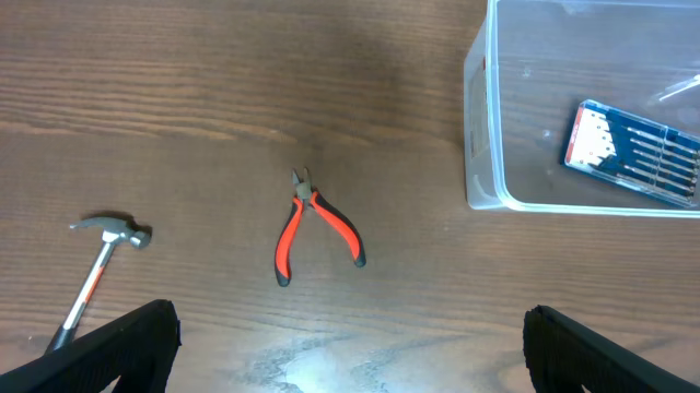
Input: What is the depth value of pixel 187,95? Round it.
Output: 14 inches.
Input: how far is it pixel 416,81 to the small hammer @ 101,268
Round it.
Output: 14 inches.
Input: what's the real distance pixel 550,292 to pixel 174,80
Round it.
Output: 17 inches.
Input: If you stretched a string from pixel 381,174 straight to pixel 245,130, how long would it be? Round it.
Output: 6 inches.
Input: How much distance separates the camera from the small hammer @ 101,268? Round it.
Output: 13 inches.
